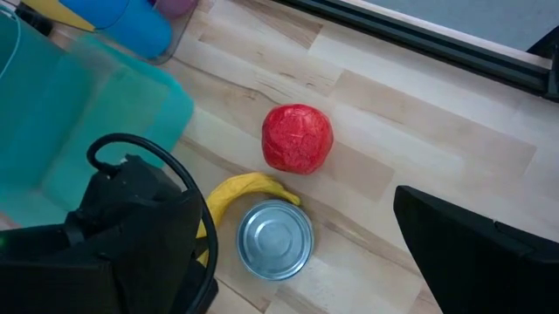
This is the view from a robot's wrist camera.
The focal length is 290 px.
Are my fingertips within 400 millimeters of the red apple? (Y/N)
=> Y
